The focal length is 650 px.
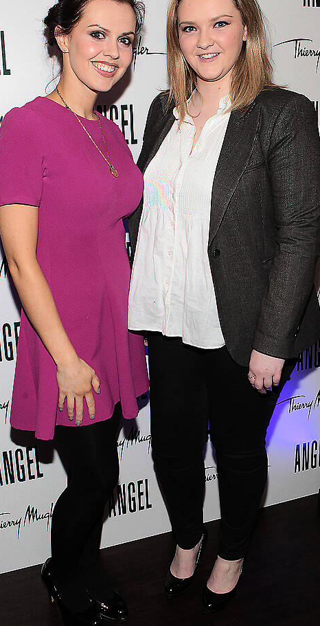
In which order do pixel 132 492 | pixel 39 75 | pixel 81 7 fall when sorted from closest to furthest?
pixel 81 7
pixel 39 75
pixel 132 492

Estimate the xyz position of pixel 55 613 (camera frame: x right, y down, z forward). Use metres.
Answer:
(-0.32, 0.93, 2.03)

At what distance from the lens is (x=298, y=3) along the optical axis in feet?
7.33

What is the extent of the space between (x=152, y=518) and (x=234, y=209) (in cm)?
132

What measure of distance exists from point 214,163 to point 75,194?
371 mm

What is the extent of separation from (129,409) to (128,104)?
97cm

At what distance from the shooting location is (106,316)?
171cm

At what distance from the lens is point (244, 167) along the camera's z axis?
1.61 metres

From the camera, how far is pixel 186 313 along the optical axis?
5.72 ft

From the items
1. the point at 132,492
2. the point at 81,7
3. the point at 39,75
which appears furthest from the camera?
the point at 132,492

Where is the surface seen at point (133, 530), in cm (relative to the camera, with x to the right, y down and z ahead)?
(-10, 80, 241)

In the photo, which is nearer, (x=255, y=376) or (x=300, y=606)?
(x=255, y=376)

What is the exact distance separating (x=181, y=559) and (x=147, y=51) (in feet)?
5.33

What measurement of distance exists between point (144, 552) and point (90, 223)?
1308 millimetres

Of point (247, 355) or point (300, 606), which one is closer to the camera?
point (247, 355)

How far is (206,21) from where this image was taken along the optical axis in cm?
162

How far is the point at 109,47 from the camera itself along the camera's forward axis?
1.57 meters

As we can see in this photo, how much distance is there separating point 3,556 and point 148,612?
56cm

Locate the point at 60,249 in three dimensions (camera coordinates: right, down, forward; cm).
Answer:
(-24, -16, 158)

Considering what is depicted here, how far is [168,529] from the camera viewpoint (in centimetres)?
247

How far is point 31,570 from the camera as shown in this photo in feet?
7.42

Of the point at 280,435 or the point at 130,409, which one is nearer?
the point at 130,409

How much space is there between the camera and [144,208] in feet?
5.97
